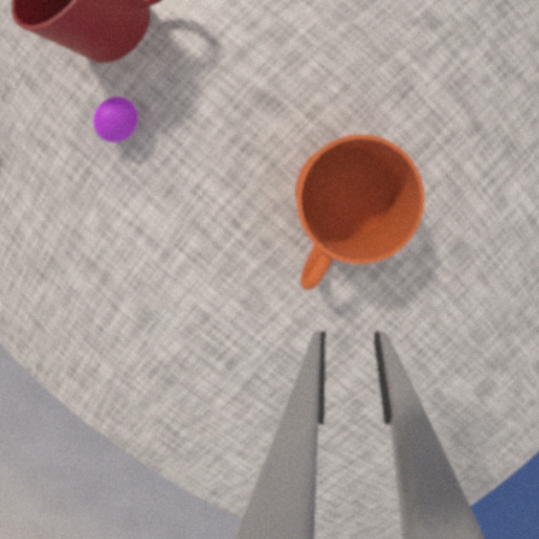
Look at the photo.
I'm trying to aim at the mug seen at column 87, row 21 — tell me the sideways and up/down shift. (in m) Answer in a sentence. Correction is 0.178 metres to the left and 0.152 metres up.
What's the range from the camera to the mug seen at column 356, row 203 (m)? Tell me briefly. 0.295 metres from the camera.
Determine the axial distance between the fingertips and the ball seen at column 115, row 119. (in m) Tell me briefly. Close to 0.151 metres.
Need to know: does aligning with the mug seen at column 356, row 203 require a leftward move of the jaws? No
